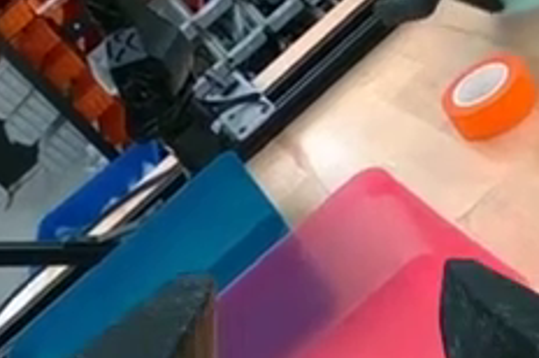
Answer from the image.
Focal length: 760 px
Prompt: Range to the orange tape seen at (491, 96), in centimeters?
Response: approximately 50.6 centimeters

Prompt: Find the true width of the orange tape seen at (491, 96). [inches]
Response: approximately 2.4 inches

